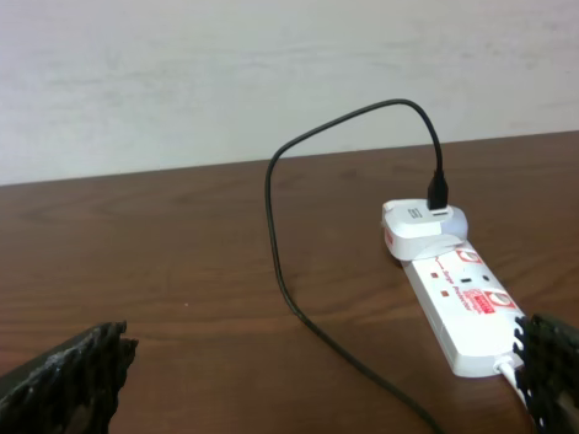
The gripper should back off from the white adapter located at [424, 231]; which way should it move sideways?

Left.

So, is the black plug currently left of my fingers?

No.

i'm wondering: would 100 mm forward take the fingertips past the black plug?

No.

